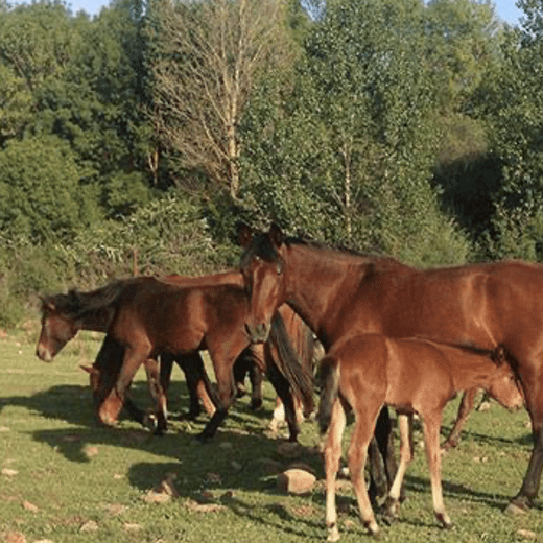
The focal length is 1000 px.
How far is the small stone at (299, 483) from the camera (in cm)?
879.7
